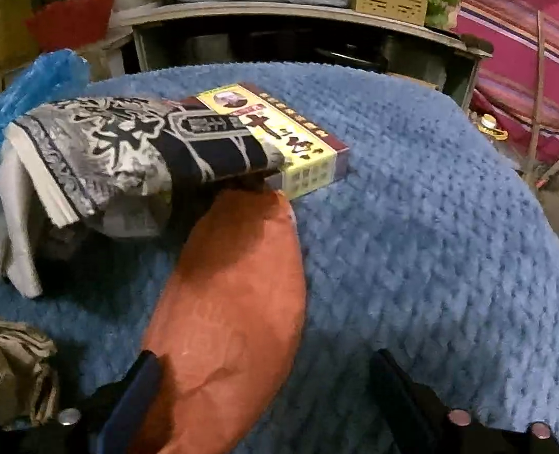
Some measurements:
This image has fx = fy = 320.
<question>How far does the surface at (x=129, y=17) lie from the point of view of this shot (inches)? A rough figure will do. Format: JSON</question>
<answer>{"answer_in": 25}</answer>
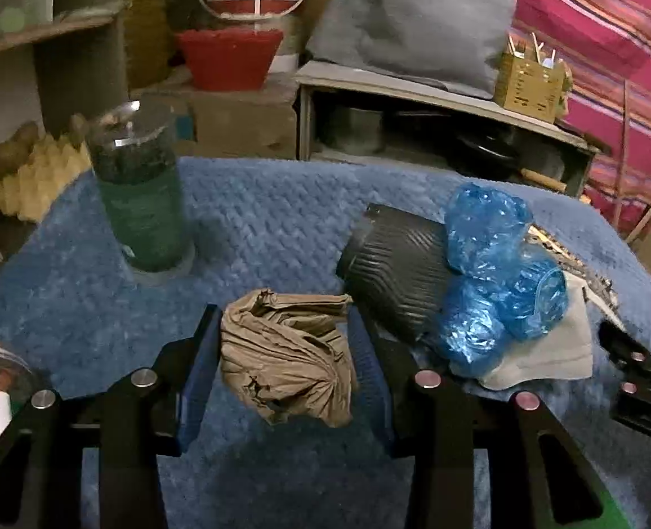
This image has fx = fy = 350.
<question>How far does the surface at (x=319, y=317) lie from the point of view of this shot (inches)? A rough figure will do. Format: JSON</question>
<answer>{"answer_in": 5}</answer>
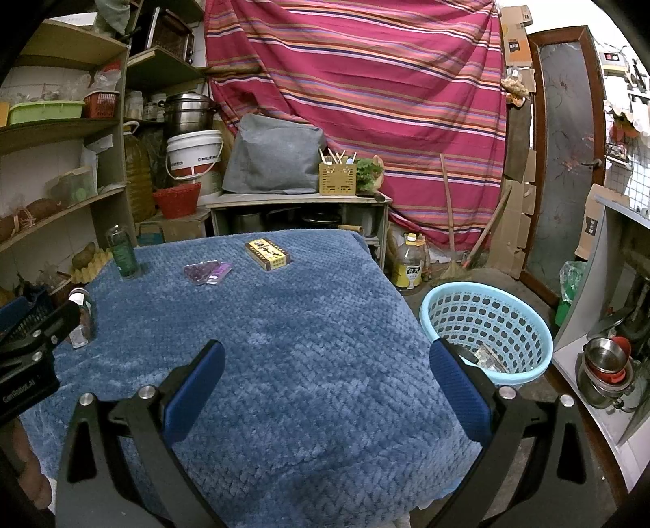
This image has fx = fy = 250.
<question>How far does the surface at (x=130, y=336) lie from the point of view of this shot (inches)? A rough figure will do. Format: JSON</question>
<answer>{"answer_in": 12}</answer>
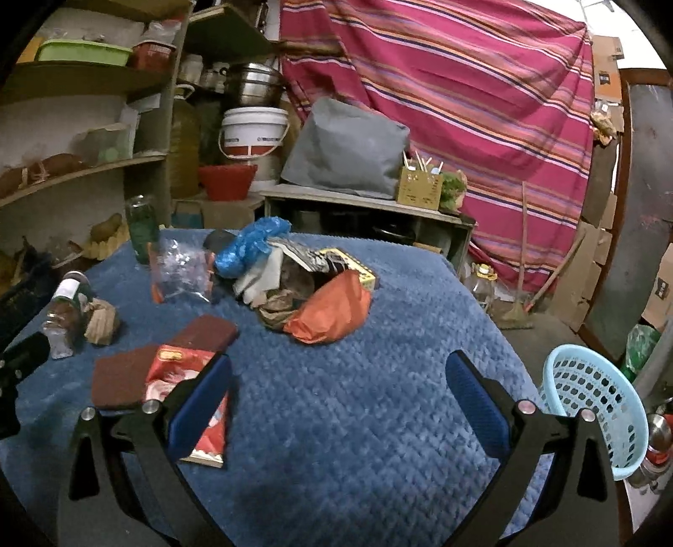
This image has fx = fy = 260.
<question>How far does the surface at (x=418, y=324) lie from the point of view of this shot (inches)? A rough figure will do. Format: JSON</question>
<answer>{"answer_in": 12}</answer>
